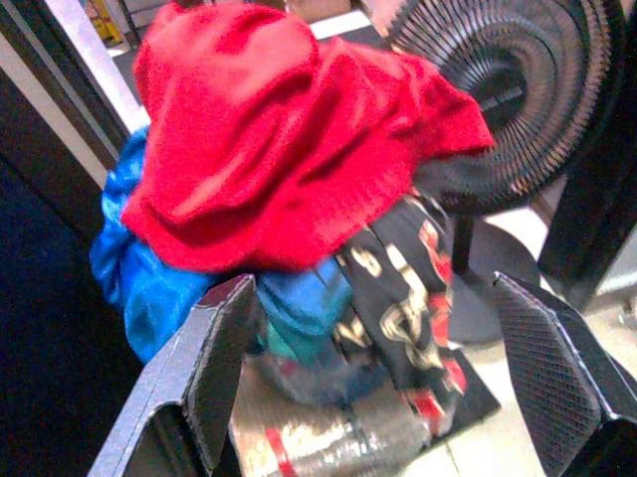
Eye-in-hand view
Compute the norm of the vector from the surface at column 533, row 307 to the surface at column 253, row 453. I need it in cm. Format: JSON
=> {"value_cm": 56.8}
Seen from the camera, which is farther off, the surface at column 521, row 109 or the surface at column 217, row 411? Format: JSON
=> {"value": "surface at column 521, row 109"}
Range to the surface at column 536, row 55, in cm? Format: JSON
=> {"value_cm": 50.5}
